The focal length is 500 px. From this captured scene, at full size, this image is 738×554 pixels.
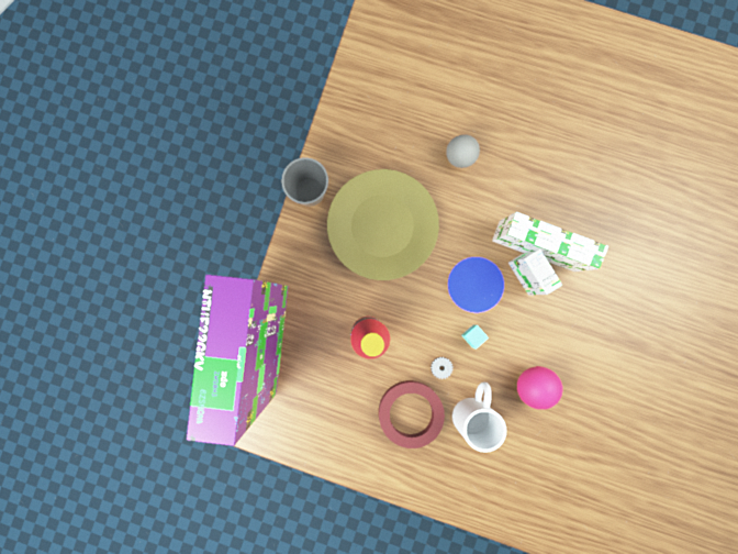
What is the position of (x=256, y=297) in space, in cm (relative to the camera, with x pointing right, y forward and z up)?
(-14.0, 61.8, -2.5)

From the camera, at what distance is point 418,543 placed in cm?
151.8

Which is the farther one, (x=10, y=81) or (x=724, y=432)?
(x=10, y=81)

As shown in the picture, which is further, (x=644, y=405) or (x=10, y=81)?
(x=10, y=81)

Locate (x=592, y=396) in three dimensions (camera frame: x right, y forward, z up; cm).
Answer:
(39.1, 91.0, -20.9)

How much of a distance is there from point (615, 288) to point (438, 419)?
389 mm

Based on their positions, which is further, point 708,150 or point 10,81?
point 10,81

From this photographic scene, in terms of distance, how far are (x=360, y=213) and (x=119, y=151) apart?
1038mm

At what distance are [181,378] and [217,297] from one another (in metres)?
1.053

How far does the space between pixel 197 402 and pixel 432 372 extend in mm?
445

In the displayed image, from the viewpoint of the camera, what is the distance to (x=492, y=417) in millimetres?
874

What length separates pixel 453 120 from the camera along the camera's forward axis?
0.923 m

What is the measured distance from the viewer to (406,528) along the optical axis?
1519mm

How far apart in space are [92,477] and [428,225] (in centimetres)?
132.8

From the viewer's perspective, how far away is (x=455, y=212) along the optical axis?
91.6cm

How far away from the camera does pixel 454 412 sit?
0.893 meters

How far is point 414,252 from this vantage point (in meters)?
0.900

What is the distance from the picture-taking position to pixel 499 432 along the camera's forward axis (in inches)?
32.76

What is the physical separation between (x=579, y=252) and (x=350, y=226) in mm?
379

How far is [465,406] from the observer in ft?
2.832

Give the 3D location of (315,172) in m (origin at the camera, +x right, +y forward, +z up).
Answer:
(-0.093, 0.870, 0.182)
